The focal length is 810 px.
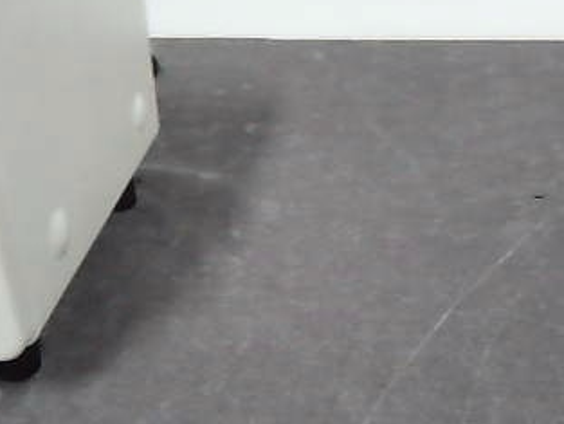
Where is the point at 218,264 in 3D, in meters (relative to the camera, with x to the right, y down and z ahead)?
(-0.031, 0.025, 0.393)

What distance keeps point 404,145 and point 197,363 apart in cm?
23.7

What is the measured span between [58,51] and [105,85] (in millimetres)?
49

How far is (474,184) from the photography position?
459 mm

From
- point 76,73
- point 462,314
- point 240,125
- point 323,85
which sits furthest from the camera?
point 323,85

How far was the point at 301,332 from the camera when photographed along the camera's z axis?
0.343m

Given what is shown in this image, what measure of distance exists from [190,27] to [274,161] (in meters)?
0.258

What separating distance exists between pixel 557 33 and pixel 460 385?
0.457m

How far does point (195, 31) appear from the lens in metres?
0.709

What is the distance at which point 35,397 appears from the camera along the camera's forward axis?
30.9 cm

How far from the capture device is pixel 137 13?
39.1 centimetres

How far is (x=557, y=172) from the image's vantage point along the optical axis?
47.1cm

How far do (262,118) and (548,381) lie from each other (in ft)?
0.969

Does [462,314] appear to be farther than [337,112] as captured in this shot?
No

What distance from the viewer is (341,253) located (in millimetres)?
399

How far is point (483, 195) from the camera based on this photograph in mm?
448

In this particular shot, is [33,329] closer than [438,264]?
Yes

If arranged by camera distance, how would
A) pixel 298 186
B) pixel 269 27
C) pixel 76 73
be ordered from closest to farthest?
pixel 76 73, pixel 298 186, pixel 269 27

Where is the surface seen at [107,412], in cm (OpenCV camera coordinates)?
(-6.6, 7.5, 30.2)

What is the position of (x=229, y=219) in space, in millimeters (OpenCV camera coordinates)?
(-28, 4, 431)

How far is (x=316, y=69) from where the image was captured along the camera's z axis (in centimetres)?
63.3

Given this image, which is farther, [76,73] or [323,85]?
[323,85]

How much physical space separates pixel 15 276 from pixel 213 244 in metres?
0.145
